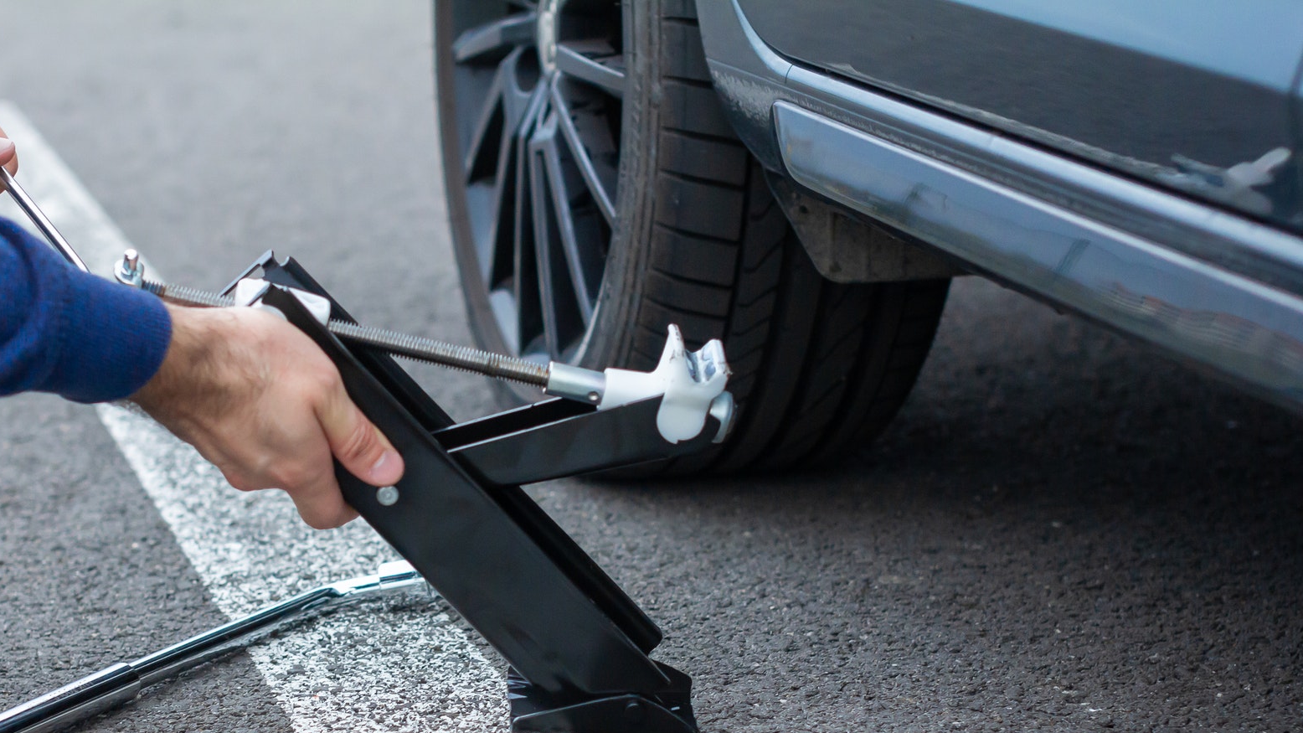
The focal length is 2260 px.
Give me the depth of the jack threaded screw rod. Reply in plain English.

Roughly 100.9 cm.

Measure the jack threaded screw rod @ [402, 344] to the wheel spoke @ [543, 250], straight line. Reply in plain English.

Somewhere around 39.9 cm.

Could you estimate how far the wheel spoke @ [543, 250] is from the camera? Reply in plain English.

138.9 cm or so.

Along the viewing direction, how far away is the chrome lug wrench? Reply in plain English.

I'd say 109.1 cm.

